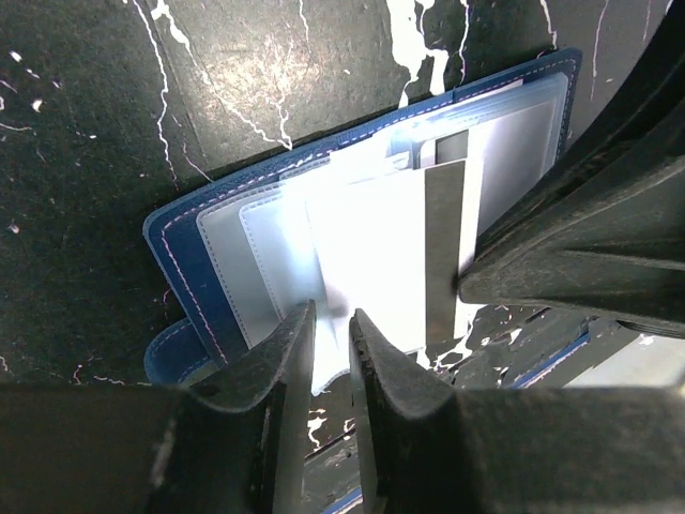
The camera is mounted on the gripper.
I need to move sideways to line up with the credit card at column 444, row 246, and the move is 1.5 in to the right.
Counting only the direction the gripper points, the credit card at column 444, row 246 is ahead of the jaw tips by 0.6 in.
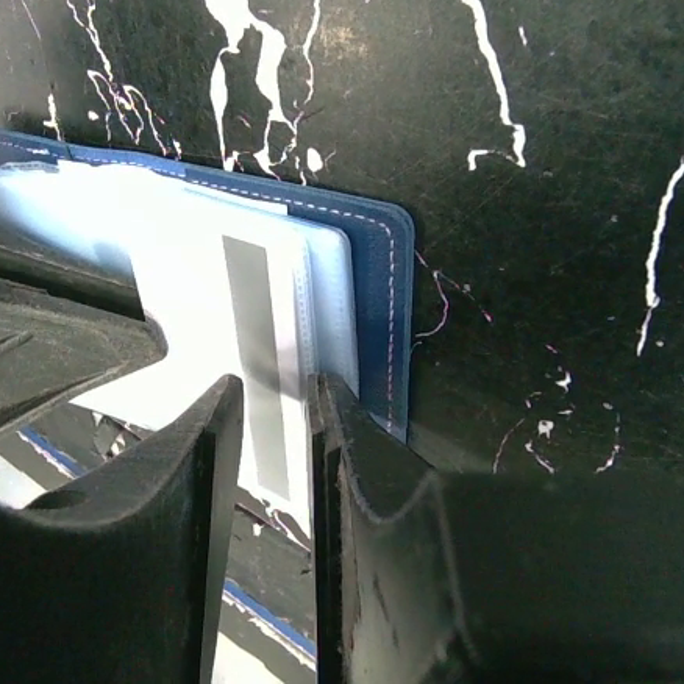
I need to move sideways to line up with the white credit card at column 252, row 325, and the move is 0.2 in to the left.
Counting only the direction the gripper points, the white credit card at column 252, row 325 is ahead of the jaw tips by 0.4 in.
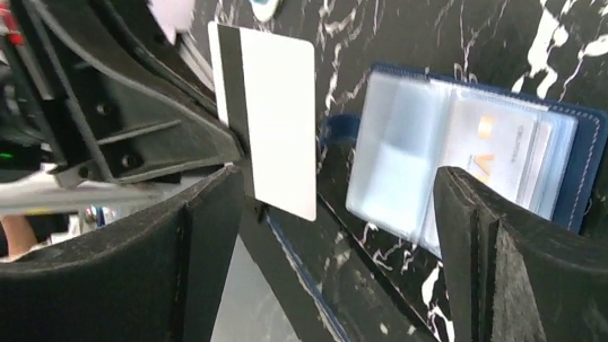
I need to move sideways to line up with the white card at column 271, row 114, and the move is 1.2 in to the left.
Counting only the direction the gripper points, the white card at column 271, row 114 is ahead of the jaw tips by 1.7 in.
